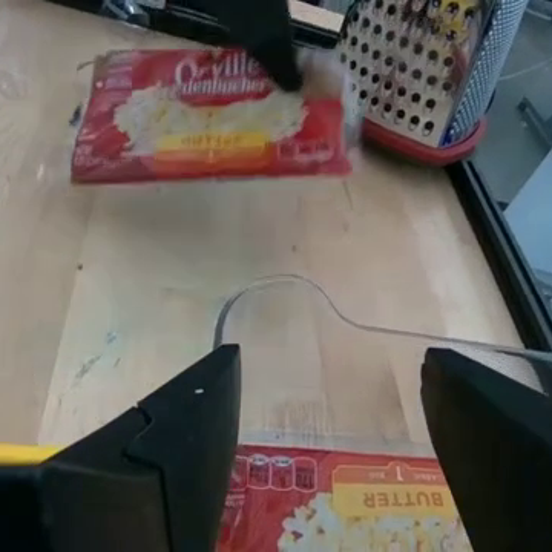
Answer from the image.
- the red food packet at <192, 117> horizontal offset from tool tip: 61 mm to the left
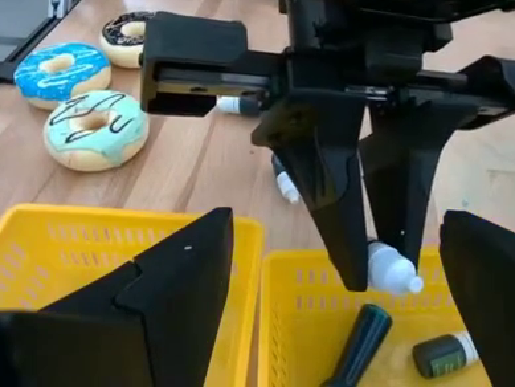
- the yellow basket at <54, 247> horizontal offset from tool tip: 160 mm to the left
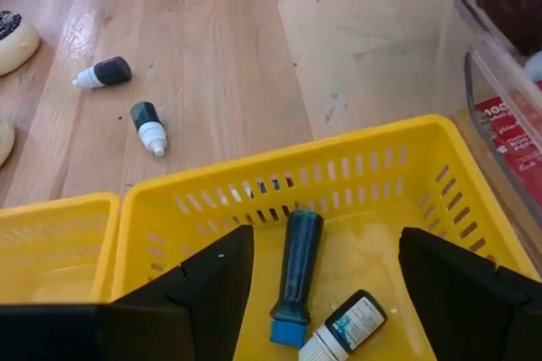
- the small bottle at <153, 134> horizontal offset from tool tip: 111 mm to the left
